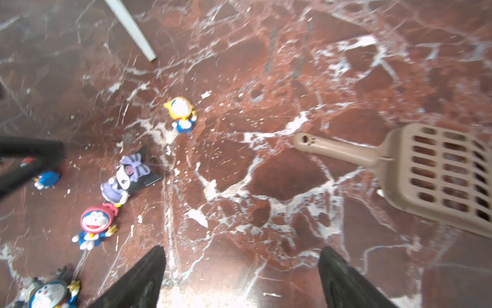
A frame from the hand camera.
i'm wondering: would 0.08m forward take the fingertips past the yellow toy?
Nope
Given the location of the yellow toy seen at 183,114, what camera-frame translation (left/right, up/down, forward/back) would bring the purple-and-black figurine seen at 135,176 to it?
Right: 0.044m, then up: 0.072m, then forward: 0.029m
